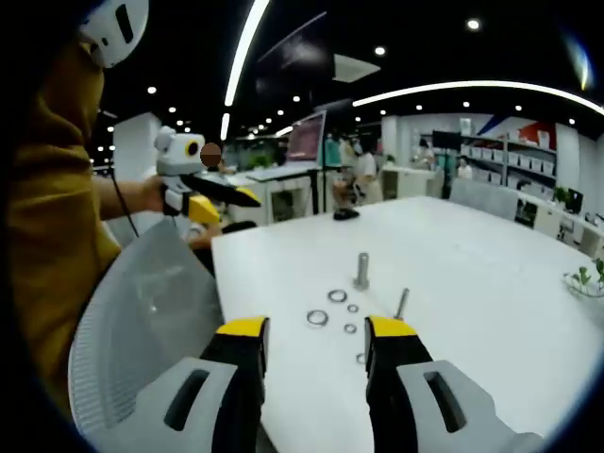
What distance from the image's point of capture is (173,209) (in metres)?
0.228

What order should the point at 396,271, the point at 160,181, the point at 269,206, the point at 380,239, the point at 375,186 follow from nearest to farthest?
1. the point at 160,181
2. the point at 396,271
3. the point at 380,239
4. the point at 375,186
5. the point at 269,206

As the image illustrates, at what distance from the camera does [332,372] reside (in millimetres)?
189

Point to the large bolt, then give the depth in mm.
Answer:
[360,270], 333 mm

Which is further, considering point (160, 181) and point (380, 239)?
point (380, 239)

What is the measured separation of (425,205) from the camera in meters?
0.875

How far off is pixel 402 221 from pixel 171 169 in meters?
0.685

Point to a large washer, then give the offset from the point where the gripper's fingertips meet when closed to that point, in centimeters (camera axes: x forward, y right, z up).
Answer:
[318,318], offset (15.2, 0.9, -7.0)

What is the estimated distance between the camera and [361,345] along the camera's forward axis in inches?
8.73

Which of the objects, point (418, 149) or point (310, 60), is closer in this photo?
point (310, 60)

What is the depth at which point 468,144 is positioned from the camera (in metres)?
2.563

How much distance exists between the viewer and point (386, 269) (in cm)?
38.8

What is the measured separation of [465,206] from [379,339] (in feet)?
3.727

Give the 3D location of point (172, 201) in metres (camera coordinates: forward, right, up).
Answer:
(0.211, -0.176, 0.036)

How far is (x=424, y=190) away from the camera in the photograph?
8.252ft

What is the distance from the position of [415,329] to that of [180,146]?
0.428 m

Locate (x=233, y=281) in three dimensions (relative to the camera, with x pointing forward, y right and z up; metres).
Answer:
(0.373, -0.153, -0.104)

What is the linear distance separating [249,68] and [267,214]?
247.9 cm

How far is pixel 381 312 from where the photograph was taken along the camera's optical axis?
274mm
